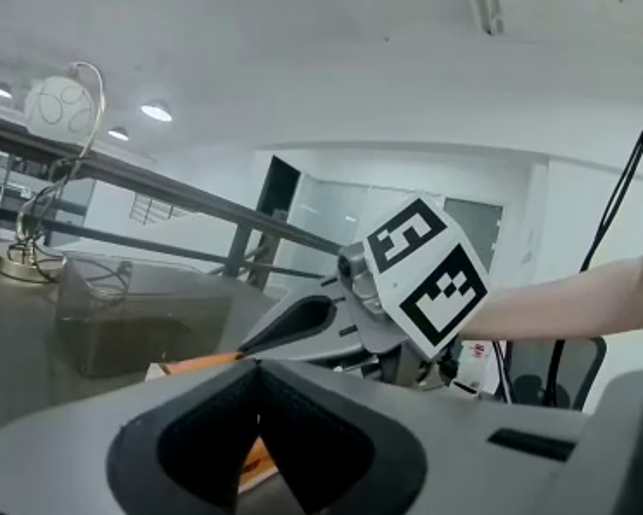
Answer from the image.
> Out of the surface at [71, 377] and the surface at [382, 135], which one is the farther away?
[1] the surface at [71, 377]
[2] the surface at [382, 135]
[2]
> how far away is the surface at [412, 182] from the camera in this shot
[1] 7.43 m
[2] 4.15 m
[2]
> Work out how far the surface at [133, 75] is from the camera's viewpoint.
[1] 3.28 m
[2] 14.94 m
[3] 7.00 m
[1]
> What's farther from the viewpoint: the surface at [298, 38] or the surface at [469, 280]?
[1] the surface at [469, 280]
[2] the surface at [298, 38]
[2]
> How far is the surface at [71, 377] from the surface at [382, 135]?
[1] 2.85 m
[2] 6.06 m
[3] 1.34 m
[1]
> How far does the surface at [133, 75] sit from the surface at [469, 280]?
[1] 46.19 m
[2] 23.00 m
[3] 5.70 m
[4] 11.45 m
[3]
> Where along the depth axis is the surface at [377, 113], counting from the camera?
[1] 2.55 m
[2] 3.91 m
[1]
